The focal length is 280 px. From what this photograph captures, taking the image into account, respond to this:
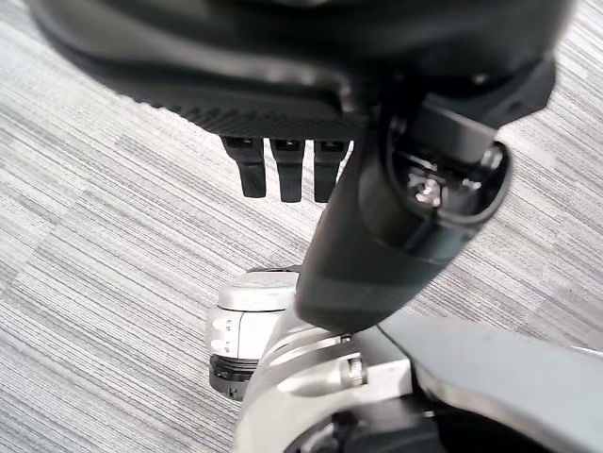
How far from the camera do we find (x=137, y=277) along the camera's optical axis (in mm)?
578

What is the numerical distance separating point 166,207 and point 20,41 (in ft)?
1.508

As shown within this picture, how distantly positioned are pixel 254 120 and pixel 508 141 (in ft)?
2.497

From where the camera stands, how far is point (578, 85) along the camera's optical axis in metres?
0.670

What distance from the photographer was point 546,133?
0.657 metres

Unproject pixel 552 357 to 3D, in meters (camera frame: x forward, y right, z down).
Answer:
(0.099, 0.083, 0.042)

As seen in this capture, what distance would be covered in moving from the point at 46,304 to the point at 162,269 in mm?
235

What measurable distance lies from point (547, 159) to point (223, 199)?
0.734 meters

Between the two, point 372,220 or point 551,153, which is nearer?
point 372,220

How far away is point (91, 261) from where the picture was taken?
1.882 ft

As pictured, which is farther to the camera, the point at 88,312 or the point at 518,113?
the point at 88,312

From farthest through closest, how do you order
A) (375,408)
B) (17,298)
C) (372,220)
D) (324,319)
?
(17,298) → (324,319) → (375,408) → (372,220)

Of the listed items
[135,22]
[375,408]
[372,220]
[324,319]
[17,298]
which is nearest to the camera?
[135,22]

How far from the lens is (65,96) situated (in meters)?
0.577

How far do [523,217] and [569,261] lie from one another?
0.156 meters

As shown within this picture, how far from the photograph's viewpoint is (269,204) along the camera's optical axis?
1.974ft

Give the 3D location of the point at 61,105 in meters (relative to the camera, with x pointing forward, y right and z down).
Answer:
(0.575, -0.515, -0.268)

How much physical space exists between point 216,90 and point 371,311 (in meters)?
0.073

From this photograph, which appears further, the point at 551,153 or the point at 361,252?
the point at 551,153

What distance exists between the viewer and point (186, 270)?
1.918ft

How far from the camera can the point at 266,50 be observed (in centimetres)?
4.6

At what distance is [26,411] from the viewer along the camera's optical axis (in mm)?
551

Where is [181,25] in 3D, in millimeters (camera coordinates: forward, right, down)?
(43, -20, -32)
